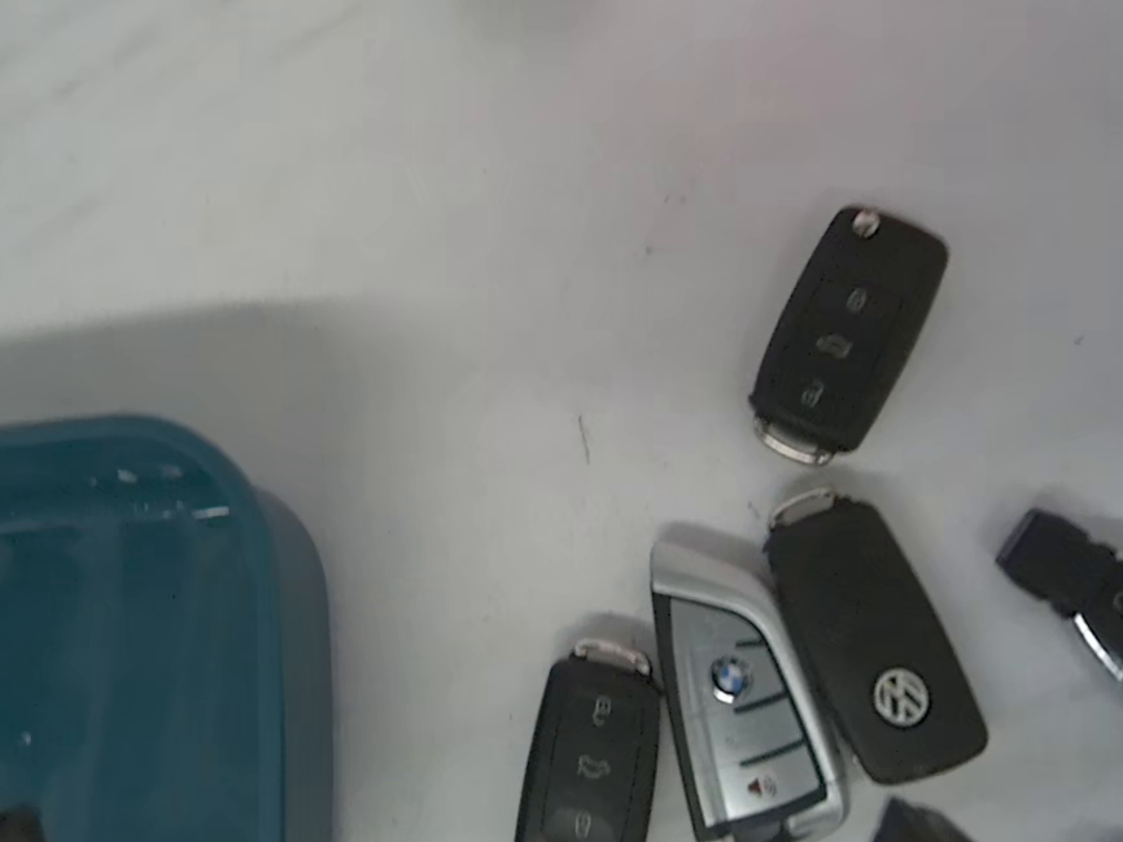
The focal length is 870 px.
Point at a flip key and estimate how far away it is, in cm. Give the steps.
Location: (582, 782)
Edges: (523, 788), (651, 809)
Apparent size = sqrt((651 - 523)**2 + (809 - 788)**2) = 130 px
Real size ~ 3.3 cm
Depth = focal length * real size / apparent size = 870 * 3.3 / 130 = 22.1 cm
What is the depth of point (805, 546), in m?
0.229
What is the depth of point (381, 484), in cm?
28.0
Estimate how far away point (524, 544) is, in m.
0.264
